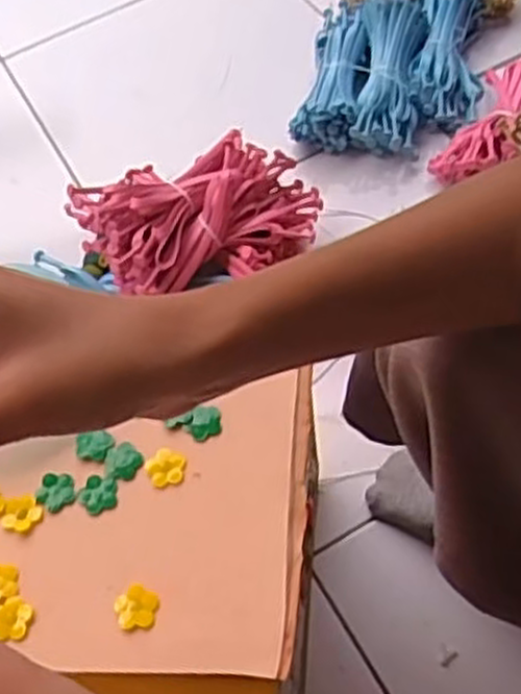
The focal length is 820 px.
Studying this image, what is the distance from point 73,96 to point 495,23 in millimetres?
541

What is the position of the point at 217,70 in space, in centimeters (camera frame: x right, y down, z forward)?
(-5.7, -36.8, 108.7)

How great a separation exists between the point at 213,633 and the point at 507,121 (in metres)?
0.633

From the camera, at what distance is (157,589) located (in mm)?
462

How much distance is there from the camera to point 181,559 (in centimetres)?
47.1

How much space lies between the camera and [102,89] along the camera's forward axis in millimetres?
1077

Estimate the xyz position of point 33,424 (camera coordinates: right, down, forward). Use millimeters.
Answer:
(-69, 23, 250)

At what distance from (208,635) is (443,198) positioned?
0.267m

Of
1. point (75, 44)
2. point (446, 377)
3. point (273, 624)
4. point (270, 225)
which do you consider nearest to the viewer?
point (446, 377)

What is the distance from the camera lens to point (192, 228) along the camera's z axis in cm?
81.7

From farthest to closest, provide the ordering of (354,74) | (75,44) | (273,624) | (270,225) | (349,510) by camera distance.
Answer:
(75,44)
(354,74)
(270,225)
(349,510)
(273,624)

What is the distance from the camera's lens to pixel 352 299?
0.287 metres

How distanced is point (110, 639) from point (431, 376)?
0.762 ft

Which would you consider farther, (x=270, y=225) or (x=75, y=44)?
(x=75, y=44)

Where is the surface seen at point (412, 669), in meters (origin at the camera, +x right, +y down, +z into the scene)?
(0.120, 0.254, 0.656)

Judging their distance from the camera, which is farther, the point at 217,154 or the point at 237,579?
the point at 217,154

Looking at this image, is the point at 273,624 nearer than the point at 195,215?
Yes

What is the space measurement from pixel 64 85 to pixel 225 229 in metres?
0.413

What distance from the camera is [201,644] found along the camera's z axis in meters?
0.442

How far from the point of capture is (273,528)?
46.8cm

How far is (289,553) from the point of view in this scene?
458 millimetres

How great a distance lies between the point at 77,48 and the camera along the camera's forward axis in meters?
1.046

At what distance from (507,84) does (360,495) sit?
0.504 m
